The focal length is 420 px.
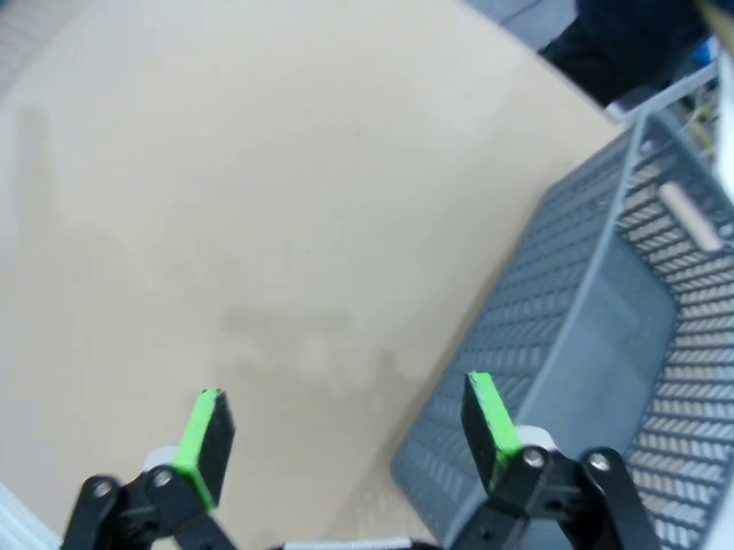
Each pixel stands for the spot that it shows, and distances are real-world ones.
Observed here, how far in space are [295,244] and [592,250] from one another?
0.185 m

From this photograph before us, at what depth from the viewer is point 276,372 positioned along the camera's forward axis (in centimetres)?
26.3

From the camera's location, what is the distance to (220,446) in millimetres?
119

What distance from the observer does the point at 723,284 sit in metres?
0.283

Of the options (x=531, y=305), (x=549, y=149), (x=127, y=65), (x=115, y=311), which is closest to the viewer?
(x=531, y=305)

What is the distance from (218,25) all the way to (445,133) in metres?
0.214

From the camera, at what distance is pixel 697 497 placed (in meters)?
0.209

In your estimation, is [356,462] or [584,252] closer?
[584,252]

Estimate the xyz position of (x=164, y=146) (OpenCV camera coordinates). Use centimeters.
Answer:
(-14.7, -10.2, 26.7)

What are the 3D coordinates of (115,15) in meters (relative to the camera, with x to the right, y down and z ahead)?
(-0.229, -0.247, 0.270)

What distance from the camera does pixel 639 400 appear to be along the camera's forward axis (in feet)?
1.041

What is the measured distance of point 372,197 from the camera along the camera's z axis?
29.3 cm

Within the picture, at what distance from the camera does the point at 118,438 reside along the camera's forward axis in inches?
9.15

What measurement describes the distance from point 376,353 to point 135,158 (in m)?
0.223

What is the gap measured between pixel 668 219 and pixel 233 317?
349 mm

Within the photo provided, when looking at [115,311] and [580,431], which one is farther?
[580,431]

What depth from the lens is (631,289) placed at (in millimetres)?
331

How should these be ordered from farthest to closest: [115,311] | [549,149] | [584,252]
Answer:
[549,149]
[115,311]
[584,252]

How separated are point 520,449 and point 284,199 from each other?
0.759 ft

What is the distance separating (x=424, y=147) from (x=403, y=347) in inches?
6.04

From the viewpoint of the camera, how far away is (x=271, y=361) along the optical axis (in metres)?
0.263

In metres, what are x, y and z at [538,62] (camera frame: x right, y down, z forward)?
(0.173, -0.226, 0.354)

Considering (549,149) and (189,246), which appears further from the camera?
(549,149)
